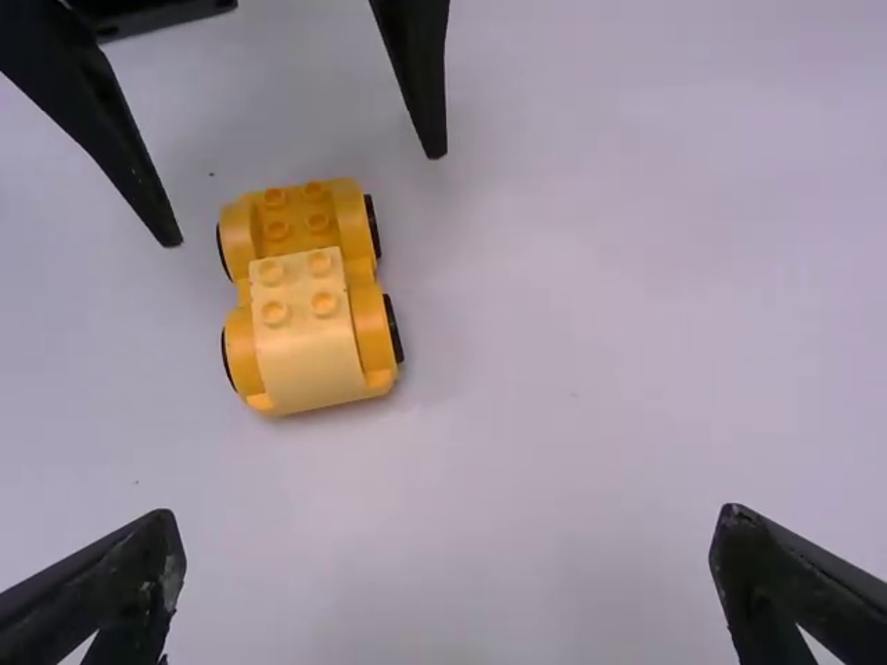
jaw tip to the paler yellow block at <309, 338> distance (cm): 9.8
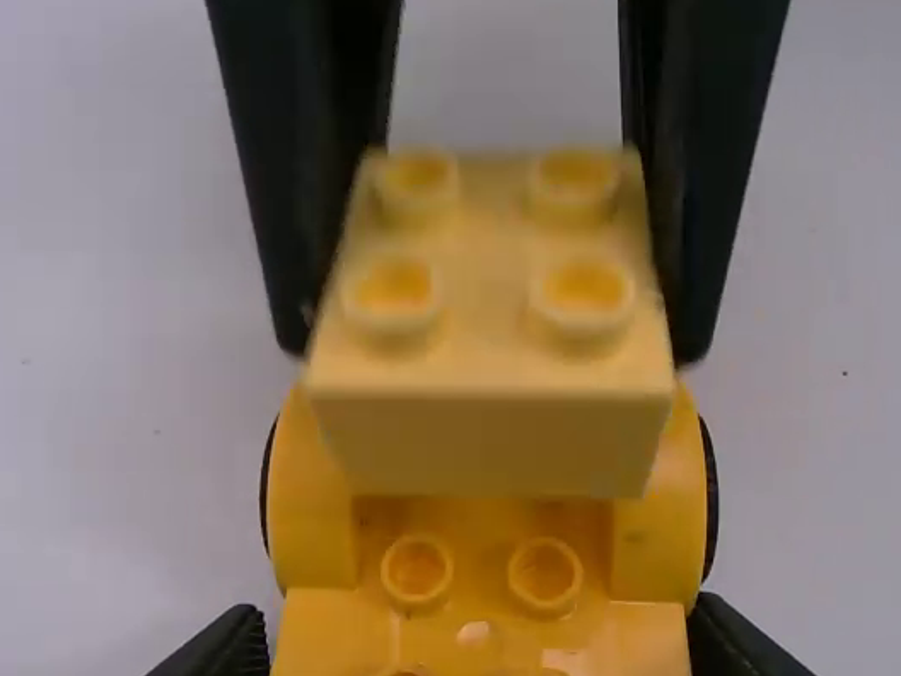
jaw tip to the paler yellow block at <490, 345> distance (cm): 5.4
